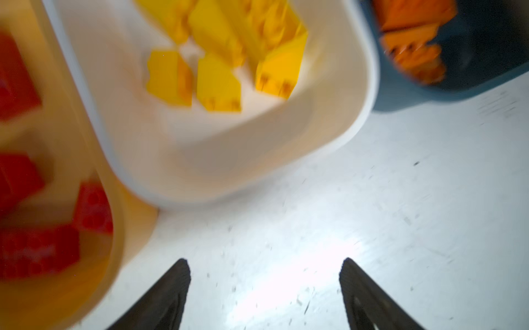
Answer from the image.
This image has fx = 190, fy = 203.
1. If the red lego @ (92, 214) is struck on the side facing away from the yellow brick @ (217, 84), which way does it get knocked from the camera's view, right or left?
right
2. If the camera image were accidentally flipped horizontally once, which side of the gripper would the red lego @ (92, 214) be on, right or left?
right
